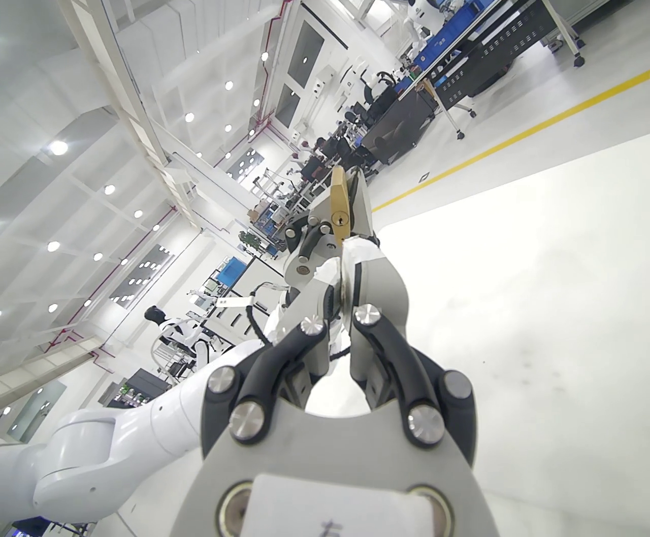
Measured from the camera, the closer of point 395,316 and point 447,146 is point 395,316.
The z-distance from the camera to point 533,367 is two hundred thirty-five millimetres.
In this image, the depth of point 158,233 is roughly five thousand six hundred sixty-nine millimetres.
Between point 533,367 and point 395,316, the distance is two hundred forty-four millimetres.
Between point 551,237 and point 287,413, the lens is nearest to point 287,413.
